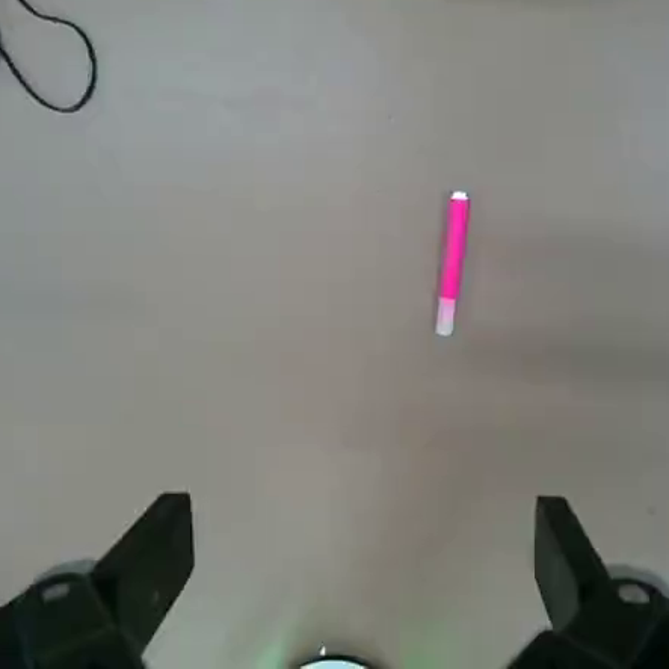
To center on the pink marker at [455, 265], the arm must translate right.
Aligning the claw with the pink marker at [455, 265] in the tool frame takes 5.3 cm right and 4.8 cm up.
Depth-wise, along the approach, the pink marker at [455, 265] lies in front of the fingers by 39.0 cm.
